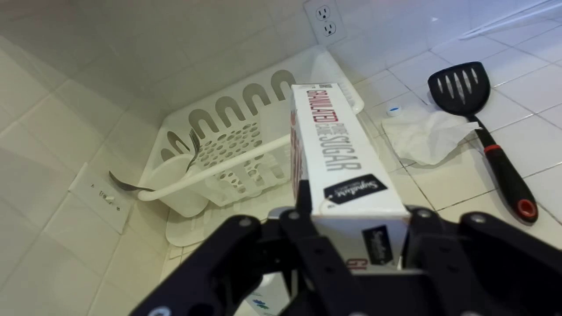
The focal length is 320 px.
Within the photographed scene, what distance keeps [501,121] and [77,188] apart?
27.98 inches

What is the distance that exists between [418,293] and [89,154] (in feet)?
2.026

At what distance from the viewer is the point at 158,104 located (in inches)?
35.22

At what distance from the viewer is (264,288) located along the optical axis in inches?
14.47

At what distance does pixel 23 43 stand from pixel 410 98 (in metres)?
0.744

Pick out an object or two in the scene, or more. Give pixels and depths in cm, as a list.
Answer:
- white perforated plastic dish rack (239, 161): 56.4 cm
- black slotted spatula (461, 88): 63.0 cm
- crumpled white paper sheet (428, 136): 57.9 cm

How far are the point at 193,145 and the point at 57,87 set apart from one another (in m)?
0.373

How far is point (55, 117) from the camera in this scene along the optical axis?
1.752 feet

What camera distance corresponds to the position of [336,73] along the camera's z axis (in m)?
0.655

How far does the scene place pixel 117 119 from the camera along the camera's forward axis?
69.5cm

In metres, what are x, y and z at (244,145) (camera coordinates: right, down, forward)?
(-0.097, -0.037, 0.810)

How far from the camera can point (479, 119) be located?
0.579m

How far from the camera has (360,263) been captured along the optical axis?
13.5cm

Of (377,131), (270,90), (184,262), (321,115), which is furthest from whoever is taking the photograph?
(270,90)

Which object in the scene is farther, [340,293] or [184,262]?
[184,262]

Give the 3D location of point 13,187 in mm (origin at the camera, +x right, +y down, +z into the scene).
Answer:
(-347, 34, 415)

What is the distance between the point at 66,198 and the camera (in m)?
0.486

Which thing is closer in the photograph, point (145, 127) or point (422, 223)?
point (422, 223)
